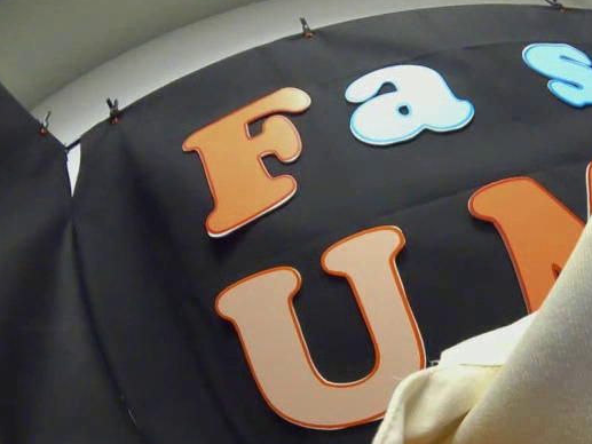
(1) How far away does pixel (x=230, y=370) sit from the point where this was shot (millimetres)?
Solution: about 585mm
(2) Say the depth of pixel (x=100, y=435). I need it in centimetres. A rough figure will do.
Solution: about 48cm
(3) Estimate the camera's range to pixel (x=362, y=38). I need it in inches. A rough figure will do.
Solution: about 31in
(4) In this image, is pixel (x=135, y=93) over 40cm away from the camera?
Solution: yes
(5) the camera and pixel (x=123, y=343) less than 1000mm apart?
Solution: yes
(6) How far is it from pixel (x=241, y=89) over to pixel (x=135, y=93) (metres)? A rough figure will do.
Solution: about 0.48m
